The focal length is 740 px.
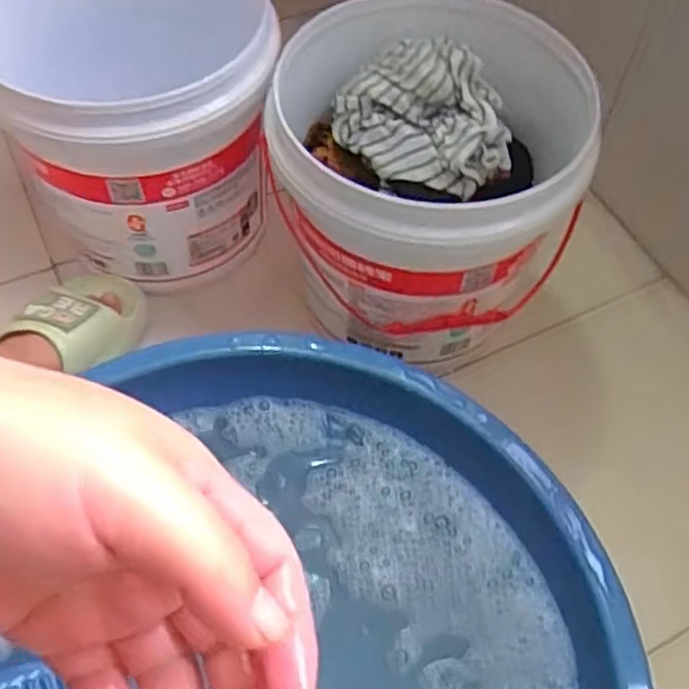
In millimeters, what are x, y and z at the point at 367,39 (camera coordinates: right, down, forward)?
(21, -275, 666)

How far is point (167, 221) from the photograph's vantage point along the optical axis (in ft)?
2.291

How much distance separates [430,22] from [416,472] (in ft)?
1.252

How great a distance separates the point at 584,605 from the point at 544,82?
0.439 meters

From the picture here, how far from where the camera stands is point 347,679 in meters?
0.495

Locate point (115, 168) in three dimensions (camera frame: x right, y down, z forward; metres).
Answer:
(-0.195, -0.150, 0.627)

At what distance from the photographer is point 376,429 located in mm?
586

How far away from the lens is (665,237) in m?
0.816

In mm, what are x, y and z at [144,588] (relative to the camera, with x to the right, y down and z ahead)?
(-54, 65, 198)

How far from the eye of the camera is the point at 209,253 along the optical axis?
30.06 inches

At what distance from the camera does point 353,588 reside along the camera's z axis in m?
0.524

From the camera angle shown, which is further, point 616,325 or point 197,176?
point 616,325

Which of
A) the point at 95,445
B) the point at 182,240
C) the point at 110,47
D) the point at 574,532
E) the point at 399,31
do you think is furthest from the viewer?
the point at 110,47

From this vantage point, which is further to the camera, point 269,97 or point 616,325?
point 616,325

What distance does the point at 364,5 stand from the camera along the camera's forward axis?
645mm

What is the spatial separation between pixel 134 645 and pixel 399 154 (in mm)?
497

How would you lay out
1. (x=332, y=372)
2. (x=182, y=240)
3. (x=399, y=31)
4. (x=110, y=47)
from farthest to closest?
(x=110, y=47) → (x=182, y=240) → (x=399, y=31) → (x=332, y=372)

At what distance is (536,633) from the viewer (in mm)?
504

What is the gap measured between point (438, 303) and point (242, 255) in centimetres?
26.7

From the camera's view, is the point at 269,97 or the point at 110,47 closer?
the point at 269,97

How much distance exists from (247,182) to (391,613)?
1.375 feet

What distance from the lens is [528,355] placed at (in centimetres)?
75.8

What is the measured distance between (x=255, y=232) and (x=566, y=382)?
14.10 inches
